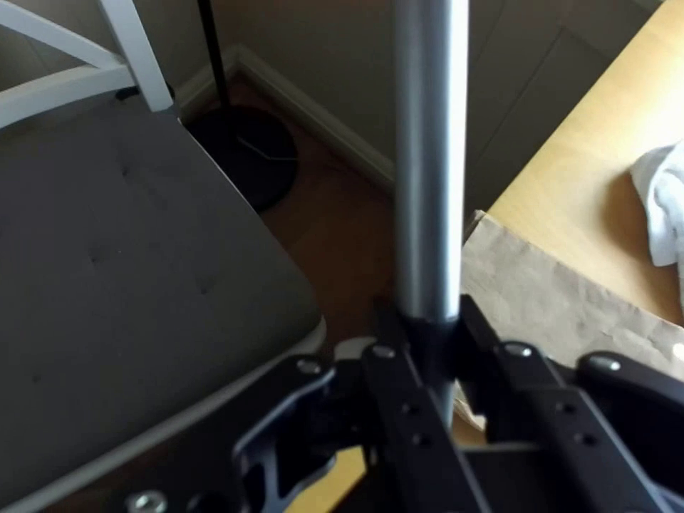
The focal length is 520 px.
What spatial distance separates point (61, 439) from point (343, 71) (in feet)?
2.59

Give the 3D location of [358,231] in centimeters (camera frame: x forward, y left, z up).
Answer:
(114.2, -3.6, 5.5)

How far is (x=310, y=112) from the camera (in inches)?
45.32

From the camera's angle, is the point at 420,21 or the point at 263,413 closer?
the point at 263,413

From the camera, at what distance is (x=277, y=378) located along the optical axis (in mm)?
112

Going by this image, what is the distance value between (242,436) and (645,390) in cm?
8.2

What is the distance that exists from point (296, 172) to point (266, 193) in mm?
100

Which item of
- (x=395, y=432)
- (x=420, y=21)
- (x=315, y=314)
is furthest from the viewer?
(x=315, y=314)

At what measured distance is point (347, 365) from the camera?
0.13 m

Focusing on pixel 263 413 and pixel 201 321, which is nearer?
pixel 263 413

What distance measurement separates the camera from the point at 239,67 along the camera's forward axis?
1.20m

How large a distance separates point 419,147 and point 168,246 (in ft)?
1.75

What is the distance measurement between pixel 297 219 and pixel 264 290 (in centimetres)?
54.3

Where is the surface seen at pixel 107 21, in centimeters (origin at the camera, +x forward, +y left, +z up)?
(55.8, 25.1, 25.3)

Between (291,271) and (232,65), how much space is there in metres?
0.75

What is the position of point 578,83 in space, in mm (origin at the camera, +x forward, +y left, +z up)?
(737, -329, 242)

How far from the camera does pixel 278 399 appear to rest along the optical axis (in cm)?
10.5

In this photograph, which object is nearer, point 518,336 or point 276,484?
point 276,484

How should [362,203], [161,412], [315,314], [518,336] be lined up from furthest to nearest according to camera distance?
[362,203]
[315,314]
[161,412]
[518,336]

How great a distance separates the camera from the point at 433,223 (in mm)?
142

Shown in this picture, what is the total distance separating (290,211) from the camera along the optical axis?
1.14 metres

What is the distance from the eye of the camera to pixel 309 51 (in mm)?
1041

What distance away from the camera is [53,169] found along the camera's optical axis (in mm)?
644
